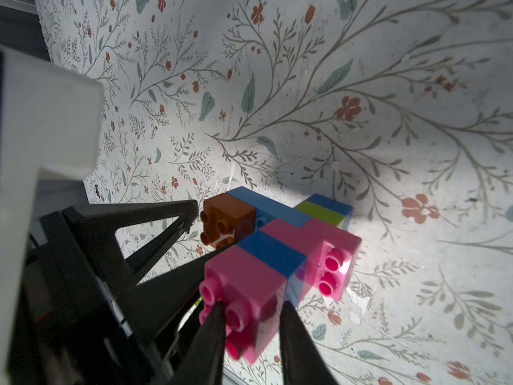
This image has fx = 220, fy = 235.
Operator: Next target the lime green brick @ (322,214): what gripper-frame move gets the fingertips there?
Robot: right by 45 millimetres, then up by 5 millimetres, then forward by 65 millimetres
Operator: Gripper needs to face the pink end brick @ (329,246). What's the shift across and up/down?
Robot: right by 39 millimetres, then up by 8 millimetres
